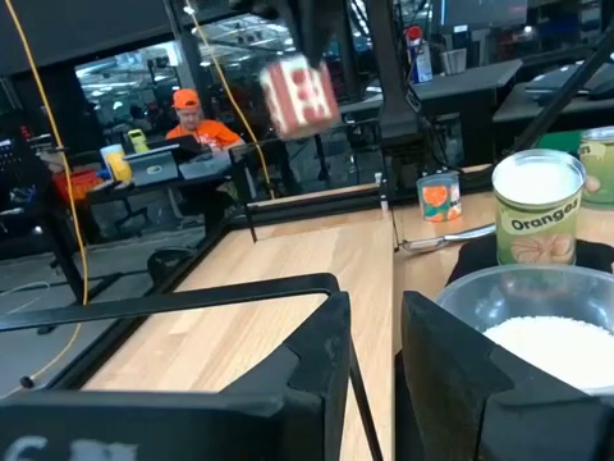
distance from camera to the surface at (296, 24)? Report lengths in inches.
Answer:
I'd say 14.6in.
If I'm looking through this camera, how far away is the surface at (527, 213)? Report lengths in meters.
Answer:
I'd estimate 0.308m.
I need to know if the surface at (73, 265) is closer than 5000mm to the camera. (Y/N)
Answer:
Y
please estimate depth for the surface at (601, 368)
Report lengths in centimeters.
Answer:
Estimated at 26.1cm.
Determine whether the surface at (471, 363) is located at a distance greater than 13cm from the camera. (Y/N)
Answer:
N
